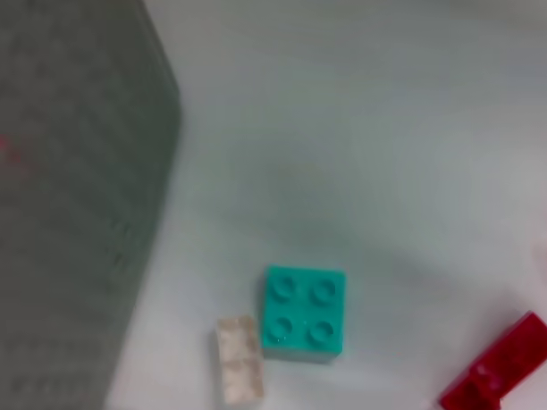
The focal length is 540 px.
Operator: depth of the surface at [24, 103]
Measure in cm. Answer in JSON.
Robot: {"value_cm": 12.0}
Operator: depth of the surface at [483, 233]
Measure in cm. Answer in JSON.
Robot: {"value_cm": 22.1}
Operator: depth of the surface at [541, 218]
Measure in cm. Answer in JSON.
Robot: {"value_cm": 22.1}
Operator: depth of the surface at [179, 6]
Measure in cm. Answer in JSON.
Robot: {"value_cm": 25.7}
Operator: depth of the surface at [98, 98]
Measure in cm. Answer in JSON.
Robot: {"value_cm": 15.1}
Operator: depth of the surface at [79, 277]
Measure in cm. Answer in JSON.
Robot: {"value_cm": 16.2}
